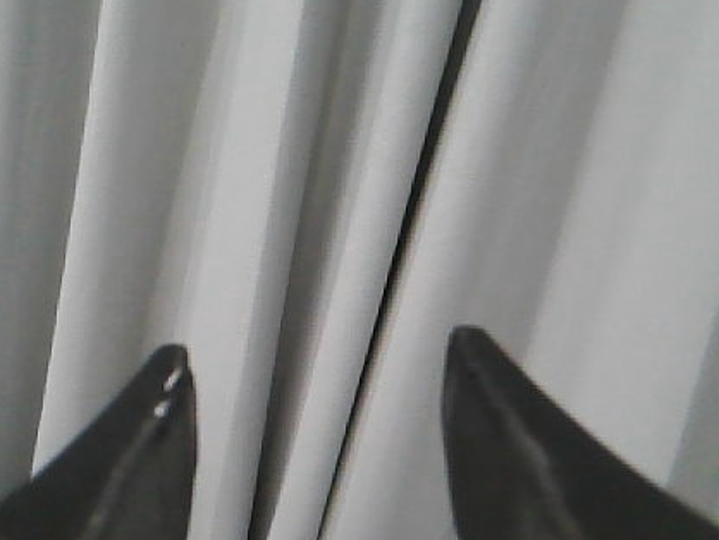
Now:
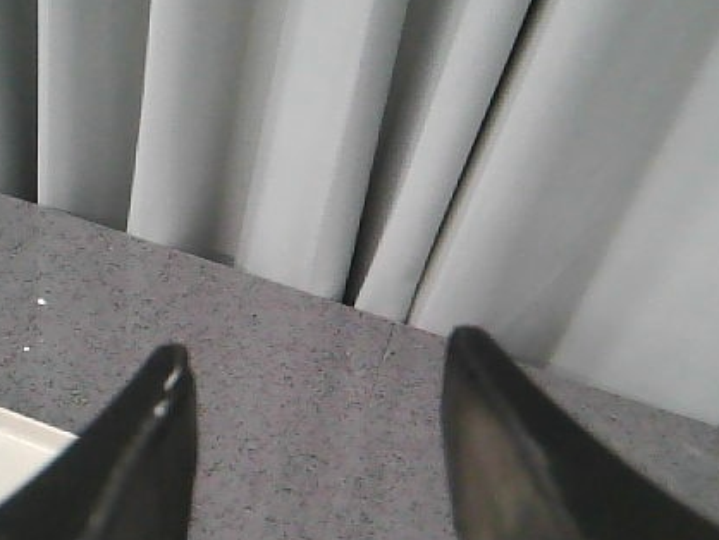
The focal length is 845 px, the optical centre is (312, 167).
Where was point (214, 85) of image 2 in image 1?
[114, 373]
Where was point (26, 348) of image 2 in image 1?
out of view
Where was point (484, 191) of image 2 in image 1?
[364, 456]
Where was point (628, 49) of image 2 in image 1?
[468, 320]
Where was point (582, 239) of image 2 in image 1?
hidden
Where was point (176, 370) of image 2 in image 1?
on the gripper
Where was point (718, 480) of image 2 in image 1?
out of view
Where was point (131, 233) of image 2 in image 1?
hidden
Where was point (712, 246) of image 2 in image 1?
hidden
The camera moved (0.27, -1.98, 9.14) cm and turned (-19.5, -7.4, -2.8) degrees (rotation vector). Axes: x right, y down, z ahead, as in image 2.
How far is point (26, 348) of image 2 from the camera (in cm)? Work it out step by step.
Same point in image 1: out of view, so can't triangulate
Depth ≈ 57.0 cm
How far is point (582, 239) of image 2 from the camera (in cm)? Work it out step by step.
Same point in image 1: hidden, so can't triangulate
Depth ≈ 62.4 cm
